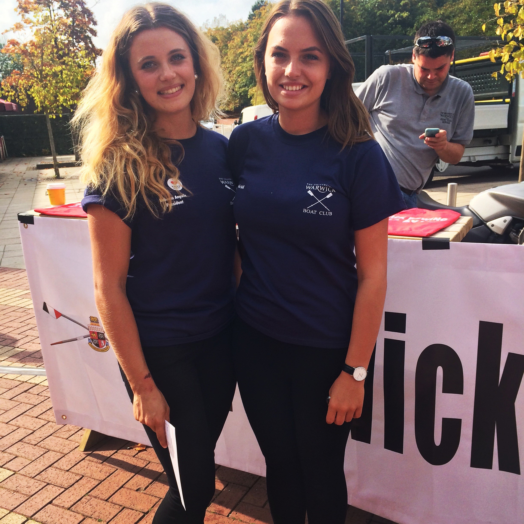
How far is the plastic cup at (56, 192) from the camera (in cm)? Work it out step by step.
Endpoints: (56, 182), (56, 205)
Physical size ≈ 13.9 cm
Size in the image = 205 - 182 = 23 px
Focal length ≈ 490 px
Depth = focal length * physical size / size in the image = 490 * 13.9 / 23 = 296.1 cm
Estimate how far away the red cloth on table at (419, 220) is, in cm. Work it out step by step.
Endpoints: (388, 217), (456, 221)
Physical size ≈ 29.0 cm
Size in the image = sqrt((456 - 388)^2 + (221 - 217)^2) = 68 px
Depth = focal length * physical size / size in the image = 490 * 29.0 / 68 = 209.0 cm
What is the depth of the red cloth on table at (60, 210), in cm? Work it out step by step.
Endpoints: (33, 209), (86, 212)
Physical size ≈ 28.7 cm
Size in the image = sqrt((86 - 33)^2 + (212 - 209)^2) = 53 px
Depth = focal length * physical size / size in the image = 490 * 28.7 / 53 = 265.3 cm
